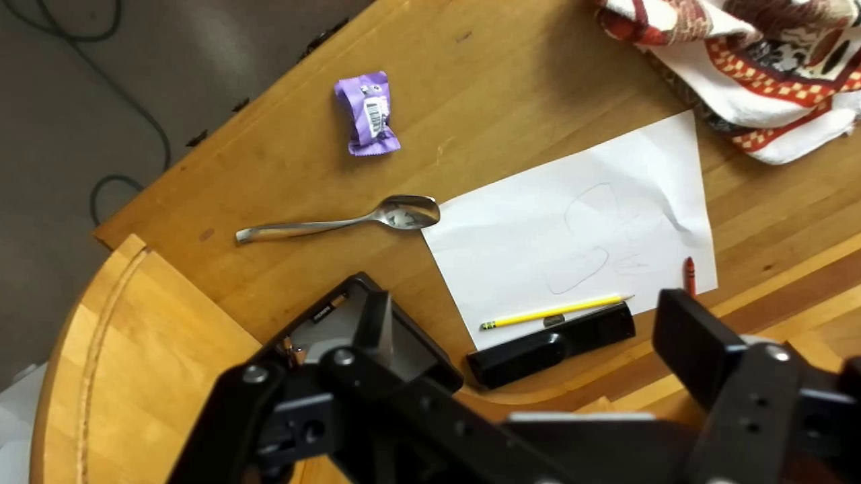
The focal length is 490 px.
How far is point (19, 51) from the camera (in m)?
1.11
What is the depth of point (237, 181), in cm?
47.8
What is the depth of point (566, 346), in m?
0.57
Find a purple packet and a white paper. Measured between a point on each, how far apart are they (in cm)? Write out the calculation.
Purple packet: pixel (370, 115), depth ≈ 42.6 cm
White paper: pixel (518, 229), depth ≈ 51.4 cm
Offset across the image ≈ 17.2 cm
Depth offset = 51.4 − 42.6 = 8.8 cm
Total distance = √(offset across the image² + depth offset²) = √(17.2² + 8.8²) = 19.3 cm
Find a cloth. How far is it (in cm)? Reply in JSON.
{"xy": [774, 81], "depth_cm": 42.8}
